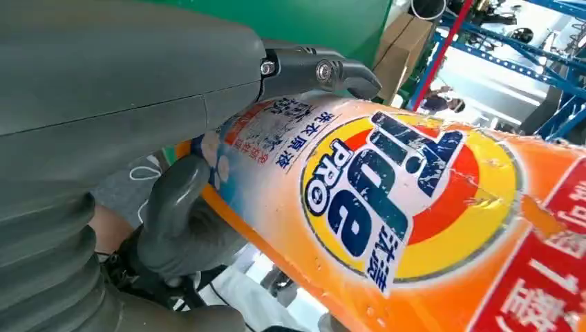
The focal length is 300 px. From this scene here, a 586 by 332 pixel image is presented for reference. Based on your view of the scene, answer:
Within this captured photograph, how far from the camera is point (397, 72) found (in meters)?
0.96
